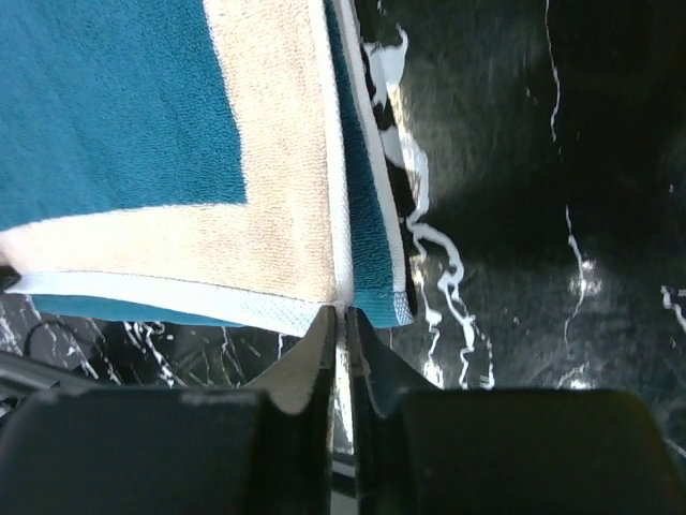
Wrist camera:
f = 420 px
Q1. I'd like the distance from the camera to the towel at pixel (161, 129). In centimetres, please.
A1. Somewhere near 18.9 centimetres.

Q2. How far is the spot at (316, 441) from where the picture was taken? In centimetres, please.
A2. Roughly 4.8 centimetres from the viewpoint.

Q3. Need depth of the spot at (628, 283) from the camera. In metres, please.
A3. Maybe 0.135 metres.

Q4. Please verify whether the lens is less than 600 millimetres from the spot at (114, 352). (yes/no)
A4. Yes.

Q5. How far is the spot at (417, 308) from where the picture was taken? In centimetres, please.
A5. Maybe 17.8 centimetres.

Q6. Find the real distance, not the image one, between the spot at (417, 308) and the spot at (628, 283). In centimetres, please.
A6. The distance is about 7.6 centimetres.

